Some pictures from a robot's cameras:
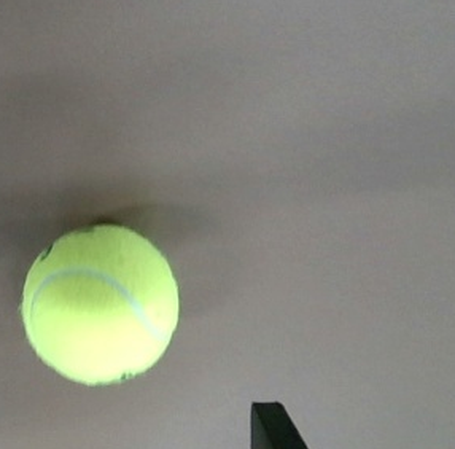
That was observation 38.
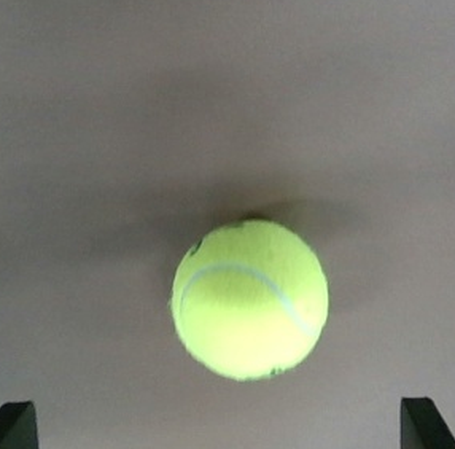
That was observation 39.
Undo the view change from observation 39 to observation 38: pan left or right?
left

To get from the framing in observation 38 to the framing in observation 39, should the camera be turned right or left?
left

